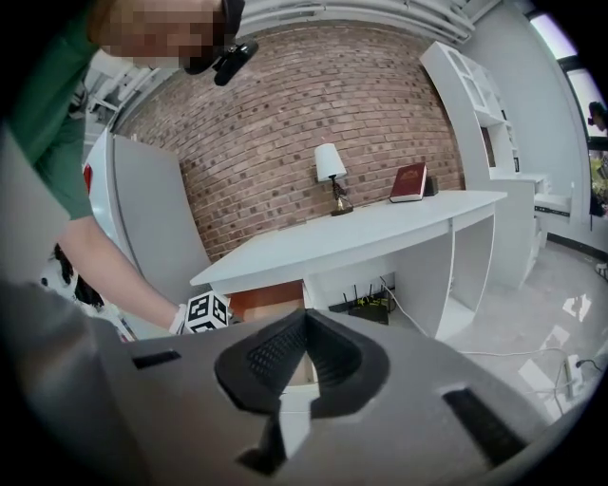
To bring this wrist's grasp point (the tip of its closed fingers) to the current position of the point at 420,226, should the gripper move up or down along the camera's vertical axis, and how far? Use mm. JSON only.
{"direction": "up", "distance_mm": 81}

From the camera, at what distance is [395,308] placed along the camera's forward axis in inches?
33.96

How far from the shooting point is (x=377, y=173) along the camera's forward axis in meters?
0.835

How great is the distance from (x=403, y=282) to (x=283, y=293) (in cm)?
74.5

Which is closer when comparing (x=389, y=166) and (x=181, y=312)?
(x=181, y=312)

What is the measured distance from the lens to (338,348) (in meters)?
0.063

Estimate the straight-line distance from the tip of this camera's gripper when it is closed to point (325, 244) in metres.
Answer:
0.272

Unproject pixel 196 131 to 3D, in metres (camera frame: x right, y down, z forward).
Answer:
(-0.807, -0.782, 0.748)

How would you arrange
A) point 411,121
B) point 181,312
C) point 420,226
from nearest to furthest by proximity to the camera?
point 181,312 → point 420,226 → point 411,121

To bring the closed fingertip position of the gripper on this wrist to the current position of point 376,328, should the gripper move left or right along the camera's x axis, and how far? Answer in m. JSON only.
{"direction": "right", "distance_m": 0.044}

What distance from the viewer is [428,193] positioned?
0.564m

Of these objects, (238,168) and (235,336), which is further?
(238,168)

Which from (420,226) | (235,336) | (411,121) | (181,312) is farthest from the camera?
(411,121)

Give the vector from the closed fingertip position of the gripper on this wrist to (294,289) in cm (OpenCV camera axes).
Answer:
(-3.2, 12.7, 37.1)

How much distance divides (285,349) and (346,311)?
3.479ft

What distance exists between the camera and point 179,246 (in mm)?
668

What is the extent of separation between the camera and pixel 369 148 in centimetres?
79.7

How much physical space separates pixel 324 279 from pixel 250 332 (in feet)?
2.848

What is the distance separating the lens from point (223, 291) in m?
0.414

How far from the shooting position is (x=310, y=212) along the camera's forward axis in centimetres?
90.2

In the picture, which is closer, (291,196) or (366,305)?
(291,196)

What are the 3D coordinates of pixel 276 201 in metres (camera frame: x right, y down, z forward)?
(-0.187, -0.231, 0.885)

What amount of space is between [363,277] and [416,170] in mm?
695

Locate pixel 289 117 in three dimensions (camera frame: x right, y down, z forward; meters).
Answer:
(-0.108, -0.769, 0.750)

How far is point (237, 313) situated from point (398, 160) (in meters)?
1.245

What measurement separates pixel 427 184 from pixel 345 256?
61.8cm

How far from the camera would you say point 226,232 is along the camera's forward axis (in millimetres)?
934
